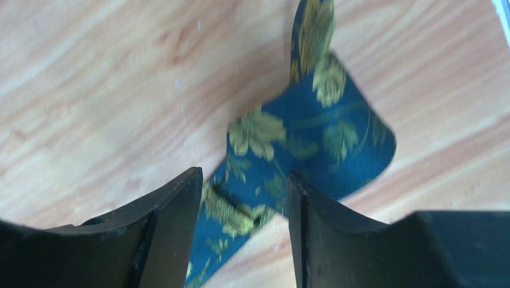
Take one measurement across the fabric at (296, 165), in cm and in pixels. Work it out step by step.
Actual span ≈ 7.6 cm
Opposite edges: (228, 126), (347, 195)
Span in pixels = sqrt((347 - 228)^2 + (195 - 126)^2) = 138 px
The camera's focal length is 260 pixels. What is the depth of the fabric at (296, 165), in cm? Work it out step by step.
Depth = focal length * actual span / span in pixels = 260 * 7.6 / 138 = 14.3 cm
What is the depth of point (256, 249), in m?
0.215
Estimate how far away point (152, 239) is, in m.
0.078
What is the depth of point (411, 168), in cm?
19.1
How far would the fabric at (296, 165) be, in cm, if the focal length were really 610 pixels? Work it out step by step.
Depth = focal length * actual span / span in pixels = 610 * 7.6 / 138 = 33.6 cm
